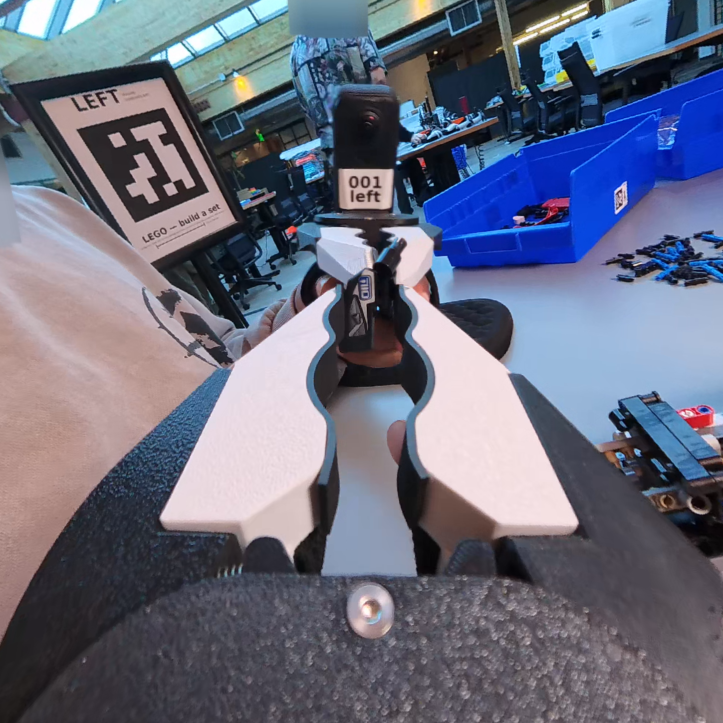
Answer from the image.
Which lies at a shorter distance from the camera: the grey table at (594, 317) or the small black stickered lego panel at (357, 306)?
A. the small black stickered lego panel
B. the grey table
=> A
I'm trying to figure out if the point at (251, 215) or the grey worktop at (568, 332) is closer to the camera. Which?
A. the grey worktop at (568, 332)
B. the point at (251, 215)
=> A
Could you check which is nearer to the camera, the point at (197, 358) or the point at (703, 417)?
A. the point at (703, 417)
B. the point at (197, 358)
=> A
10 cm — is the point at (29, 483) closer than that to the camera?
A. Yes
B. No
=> B
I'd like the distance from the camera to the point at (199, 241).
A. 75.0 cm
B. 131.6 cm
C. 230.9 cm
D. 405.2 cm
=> A
